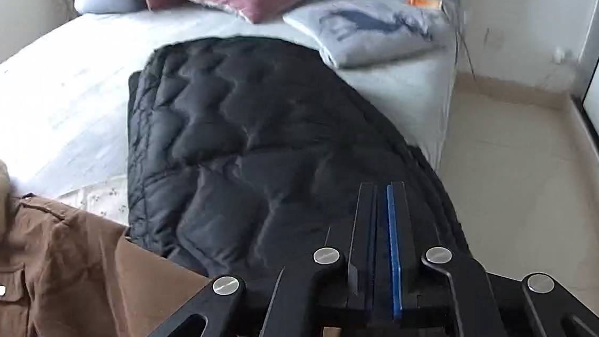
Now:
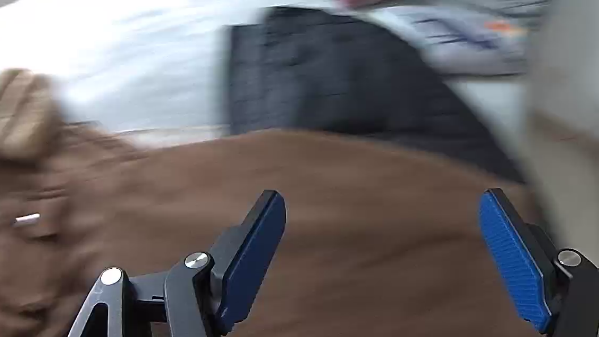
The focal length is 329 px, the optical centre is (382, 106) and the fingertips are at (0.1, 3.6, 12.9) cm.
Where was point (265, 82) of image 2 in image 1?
[140, 128]
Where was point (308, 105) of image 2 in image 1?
[167, 144]
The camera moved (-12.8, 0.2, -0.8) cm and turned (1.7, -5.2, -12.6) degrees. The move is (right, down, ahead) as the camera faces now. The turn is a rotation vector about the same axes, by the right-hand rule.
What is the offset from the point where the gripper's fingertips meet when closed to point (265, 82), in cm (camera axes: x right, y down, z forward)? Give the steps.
Match in image 1: (140, 128)
Lens distortion: too large to triangulate
Depth by eye ≈ 35.2 cm
Right of the camera ≈ -13.2 cm
Down from the camera ≈ -2.7 cm
From the fingertips = (right, down, depth) - fingertips = (-13.2, -2.7, 35.2) - (0.1, 3.6, 12.9) = (-13.3, -6.3, 22.3) cm
Between the fingers? no
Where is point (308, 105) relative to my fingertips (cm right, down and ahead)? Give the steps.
Match in image 1: (167, 144)
Lens distortion: too large to triangulate
Depth by eye ≈ 31.8 cm
Right of the camera ≈ -7.4 cm
Down from the camera ≈ -0.2 cm
From the fingertips = (right, down, depth) - fingertips = (-7.4, -0.2, 31.8) - (0.1, 3.6, 12.9) = (-7.5, -3.8, 18.9) cm
Between the fingers? no
